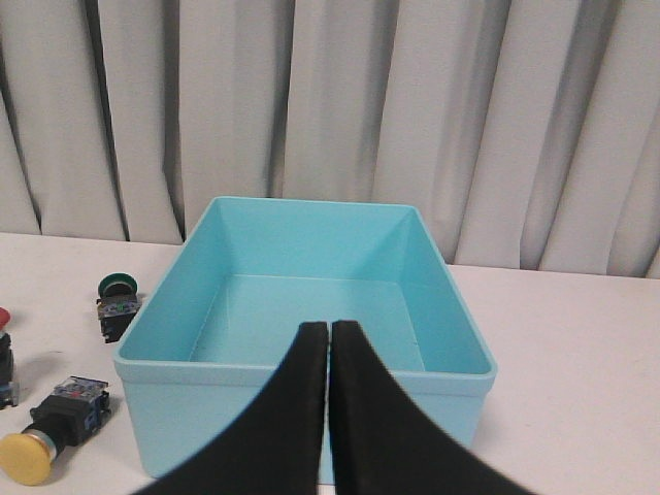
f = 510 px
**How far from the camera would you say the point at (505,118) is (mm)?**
588 mm.

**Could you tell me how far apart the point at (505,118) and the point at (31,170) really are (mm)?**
588 mm.

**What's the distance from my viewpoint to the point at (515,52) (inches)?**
21.9 in.

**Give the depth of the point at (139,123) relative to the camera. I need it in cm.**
60.1 cm.

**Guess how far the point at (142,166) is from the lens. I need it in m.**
0.627 m.

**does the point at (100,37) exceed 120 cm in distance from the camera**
Nope.

